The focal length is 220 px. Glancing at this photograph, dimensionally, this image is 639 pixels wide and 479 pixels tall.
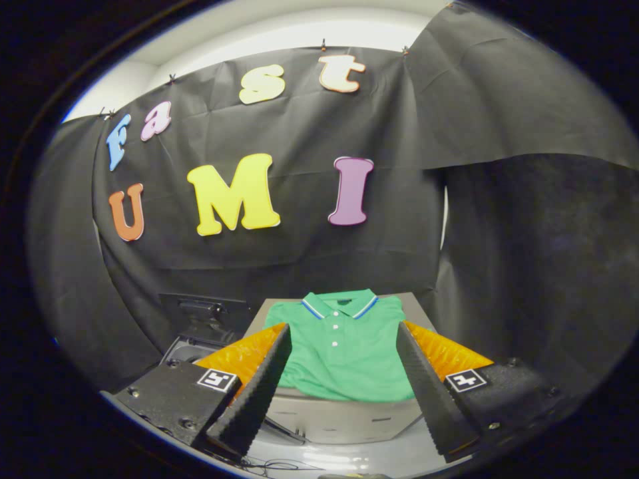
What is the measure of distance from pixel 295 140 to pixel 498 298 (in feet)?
2.919

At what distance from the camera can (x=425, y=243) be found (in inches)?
29.81

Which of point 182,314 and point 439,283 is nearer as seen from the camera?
point 182,314

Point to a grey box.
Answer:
(343, 418)

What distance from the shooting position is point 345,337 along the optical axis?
36.2 cm

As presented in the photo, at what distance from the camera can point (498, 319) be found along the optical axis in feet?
1.342

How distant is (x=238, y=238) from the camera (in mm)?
850

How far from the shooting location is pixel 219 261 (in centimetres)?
87.6

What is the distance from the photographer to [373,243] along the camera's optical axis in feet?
2.853

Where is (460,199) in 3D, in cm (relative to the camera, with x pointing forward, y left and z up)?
(57.7, -44.2, 15.4)

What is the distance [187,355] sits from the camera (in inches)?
22.61

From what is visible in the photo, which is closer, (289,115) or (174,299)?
(174,299)

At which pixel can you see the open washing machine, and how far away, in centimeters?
[196, 332], 61.9 centimeters

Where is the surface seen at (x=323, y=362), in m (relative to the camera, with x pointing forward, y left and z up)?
(0.307, 0.000, -0.231)

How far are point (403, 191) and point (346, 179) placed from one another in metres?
0.224

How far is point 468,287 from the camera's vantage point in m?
0.565

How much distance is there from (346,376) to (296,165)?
75.6 centimetres

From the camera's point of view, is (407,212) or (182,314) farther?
(407,212)

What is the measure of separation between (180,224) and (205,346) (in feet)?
1.916
